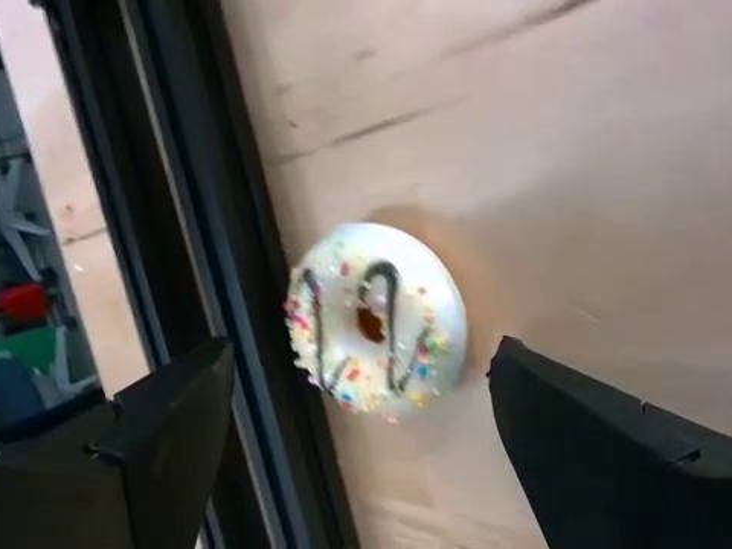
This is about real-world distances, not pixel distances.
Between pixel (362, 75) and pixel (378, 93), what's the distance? 7 millimeters
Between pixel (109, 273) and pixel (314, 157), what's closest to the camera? pixel (314, 157)
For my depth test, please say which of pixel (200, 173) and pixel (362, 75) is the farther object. pixel (200, 173)
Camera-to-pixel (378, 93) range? 124 millimeters
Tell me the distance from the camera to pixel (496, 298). 118 millimeters
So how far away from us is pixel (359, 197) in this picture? 135 millimeters
